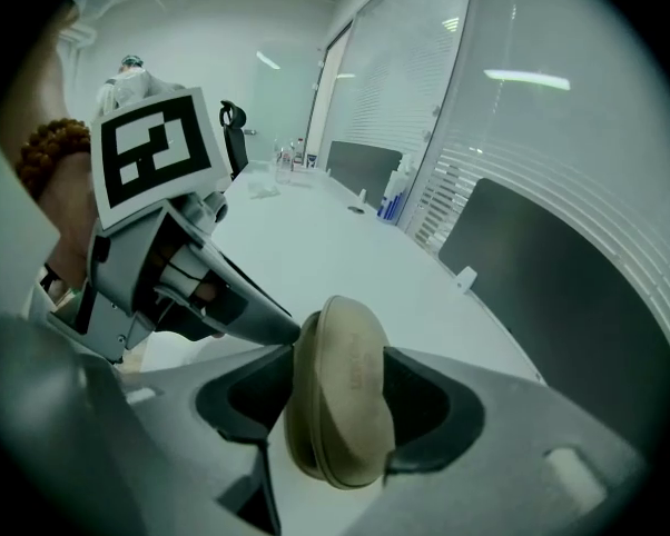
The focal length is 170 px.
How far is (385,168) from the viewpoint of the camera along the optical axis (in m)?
0.592

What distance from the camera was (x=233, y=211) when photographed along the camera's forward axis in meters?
0.408

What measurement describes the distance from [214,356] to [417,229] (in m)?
0.598

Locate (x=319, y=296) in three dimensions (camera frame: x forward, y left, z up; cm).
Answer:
(25.5, 2.3, -4.4)

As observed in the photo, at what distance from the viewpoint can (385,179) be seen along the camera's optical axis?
0.599m

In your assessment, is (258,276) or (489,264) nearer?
(258,276)

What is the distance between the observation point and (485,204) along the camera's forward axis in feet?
0.935

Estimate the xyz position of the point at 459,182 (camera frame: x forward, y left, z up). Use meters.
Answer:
(0.369, -0.345, 0.234)

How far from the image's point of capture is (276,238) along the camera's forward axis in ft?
1.157

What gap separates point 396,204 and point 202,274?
60.1 cm

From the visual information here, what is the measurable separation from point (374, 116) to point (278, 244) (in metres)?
0.828

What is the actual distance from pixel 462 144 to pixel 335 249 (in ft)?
1.546

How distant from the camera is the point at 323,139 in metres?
1.287

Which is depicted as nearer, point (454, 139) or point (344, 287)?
point (344, 287)

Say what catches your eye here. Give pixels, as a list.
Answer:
- case [336,390]

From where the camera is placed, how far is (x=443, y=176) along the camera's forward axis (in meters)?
0.411

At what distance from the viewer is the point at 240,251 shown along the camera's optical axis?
0.955 ft

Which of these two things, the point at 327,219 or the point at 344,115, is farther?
the point at 344,115
